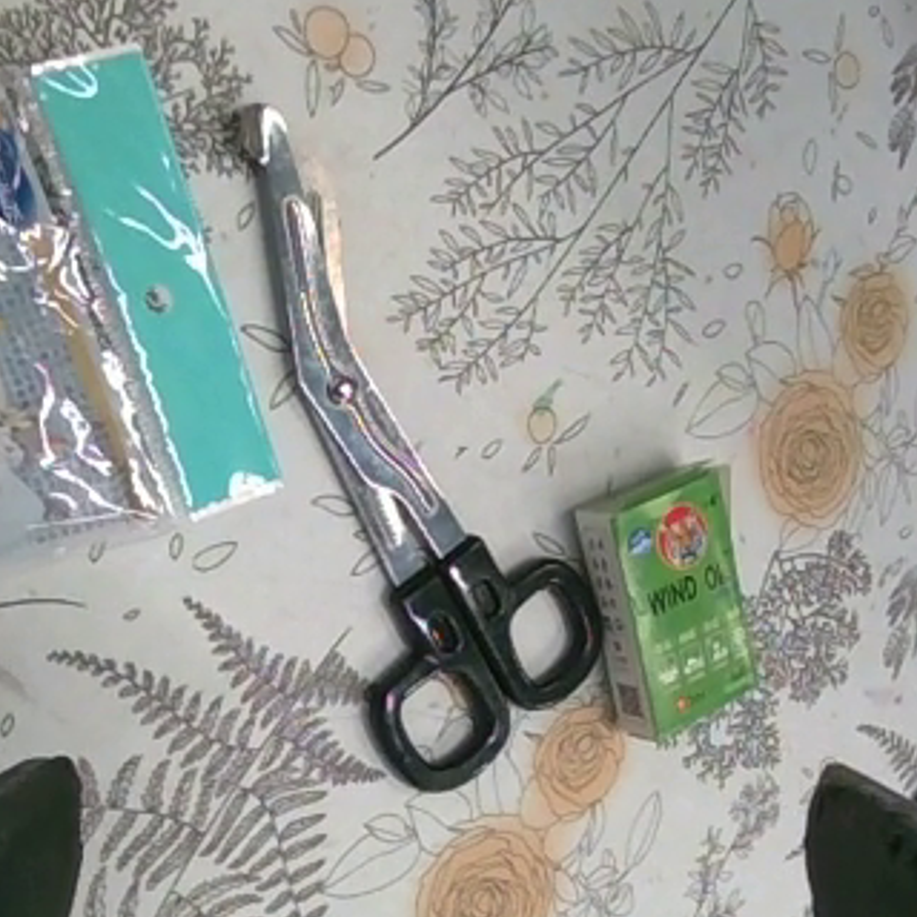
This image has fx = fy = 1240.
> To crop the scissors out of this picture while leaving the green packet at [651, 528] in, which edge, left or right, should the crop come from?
Left
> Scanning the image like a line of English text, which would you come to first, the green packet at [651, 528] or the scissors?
The scissors
